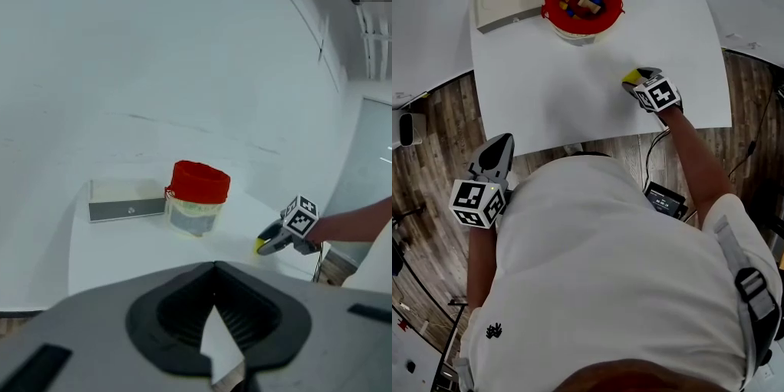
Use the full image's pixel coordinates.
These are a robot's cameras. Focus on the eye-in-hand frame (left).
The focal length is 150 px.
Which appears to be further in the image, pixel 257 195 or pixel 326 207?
pixel 326 207

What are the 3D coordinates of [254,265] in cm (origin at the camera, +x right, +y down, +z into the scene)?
(16.1, 19.9, 38.6)

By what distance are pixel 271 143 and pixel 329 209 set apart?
194.7 centimetres

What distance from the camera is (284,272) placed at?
37.3 cm

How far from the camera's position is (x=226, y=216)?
2.002ft

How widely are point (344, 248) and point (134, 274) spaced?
2.842m

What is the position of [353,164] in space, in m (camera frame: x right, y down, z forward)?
(2.274, -0.451, 1.525)

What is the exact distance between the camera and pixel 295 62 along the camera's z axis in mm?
689

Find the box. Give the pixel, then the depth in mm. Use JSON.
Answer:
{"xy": [127, 202], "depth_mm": 436}

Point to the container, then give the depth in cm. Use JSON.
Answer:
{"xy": [196, 196], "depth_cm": 40.6}

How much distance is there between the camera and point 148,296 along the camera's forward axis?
67mm

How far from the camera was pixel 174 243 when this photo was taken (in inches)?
16.18

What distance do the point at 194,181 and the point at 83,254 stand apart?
12.61 inches

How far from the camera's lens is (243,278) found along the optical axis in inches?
3.26

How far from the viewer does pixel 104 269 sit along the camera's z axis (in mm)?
288

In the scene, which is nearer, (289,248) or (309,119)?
(289,248)

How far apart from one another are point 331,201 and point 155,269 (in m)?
2.646

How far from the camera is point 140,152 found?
528 mm

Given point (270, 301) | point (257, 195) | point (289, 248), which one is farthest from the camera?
point (257, 195)
